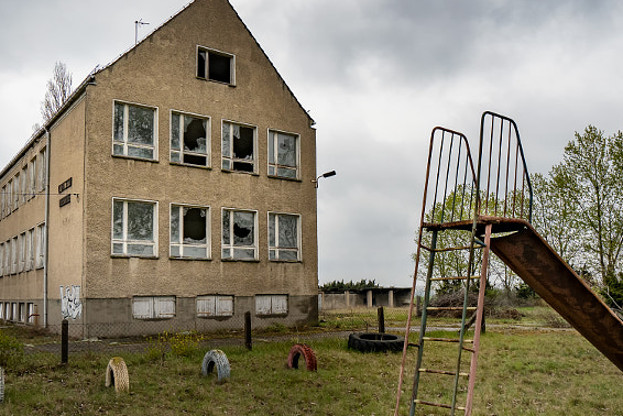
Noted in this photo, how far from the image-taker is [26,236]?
2731cm

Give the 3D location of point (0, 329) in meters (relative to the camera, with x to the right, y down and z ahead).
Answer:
(-13.63, 5.32, 24.77)

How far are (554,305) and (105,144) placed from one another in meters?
16.8

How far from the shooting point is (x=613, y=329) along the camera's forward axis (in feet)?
23.4

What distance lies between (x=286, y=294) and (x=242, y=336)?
4.15m

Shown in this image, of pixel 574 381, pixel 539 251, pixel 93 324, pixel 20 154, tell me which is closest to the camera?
pixel 539 251

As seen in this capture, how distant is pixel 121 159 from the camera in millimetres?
20664

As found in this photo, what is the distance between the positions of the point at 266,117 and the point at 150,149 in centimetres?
544

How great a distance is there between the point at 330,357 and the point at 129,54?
43.5ft

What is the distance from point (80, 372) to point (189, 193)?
10146 mm

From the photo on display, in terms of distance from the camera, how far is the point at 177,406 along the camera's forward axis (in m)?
9.94

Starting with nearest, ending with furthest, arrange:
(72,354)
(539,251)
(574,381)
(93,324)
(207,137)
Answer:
(539,251)
(574,381)
(72,354)
(93,324)
(207,137)

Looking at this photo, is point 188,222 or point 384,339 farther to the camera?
point 188,222

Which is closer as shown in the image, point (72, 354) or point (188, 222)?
point (72, 354)

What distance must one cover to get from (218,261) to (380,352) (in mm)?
8450

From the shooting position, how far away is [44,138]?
25320 millimetres

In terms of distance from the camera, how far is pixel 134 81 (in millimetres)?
21213

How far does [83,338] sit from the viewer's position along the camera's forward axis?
19.2 m

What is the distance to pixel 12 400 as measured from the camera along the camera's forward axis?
10.2 meters

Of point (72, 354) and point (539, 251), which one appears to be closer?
point (539, 251)

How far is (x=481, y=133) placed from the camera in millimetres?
6635

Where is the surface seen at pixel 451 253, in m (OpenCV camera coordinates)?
(9.31, 3.08, 40.07)

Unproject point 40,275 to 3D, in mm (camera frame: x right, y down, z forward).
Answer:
(-11647, 2894, 24411)
